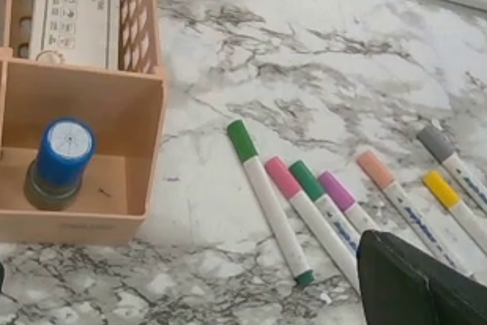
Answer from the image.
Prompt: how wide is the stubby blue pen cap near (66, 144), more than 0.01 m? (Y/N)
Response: Y.

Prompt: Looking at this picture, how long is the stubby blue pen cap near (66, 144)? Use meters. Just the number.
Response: 0.038

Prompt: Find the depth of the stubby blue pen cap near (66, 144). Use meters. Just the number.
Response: 0.319

